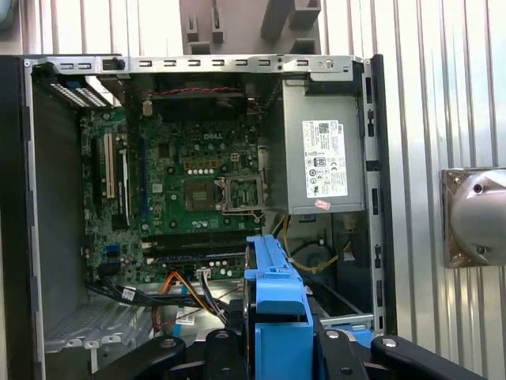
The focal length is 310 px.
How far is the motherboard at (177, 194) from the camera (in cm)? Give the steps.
Physical span ~ 24.5 cm
Edge pixels: (83, 197), (263, 193)
Span in the image = sqrt((263 - 83)**2 + (197 - 193)**2) = 180 px
Distance = focal length * physical span / span in the image = 310 * 24.5 / 180 = 42.2 cm
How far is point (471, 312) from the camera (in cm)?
50.9
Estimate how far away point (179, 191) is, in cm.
44.0
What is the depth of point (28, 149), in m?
0.28
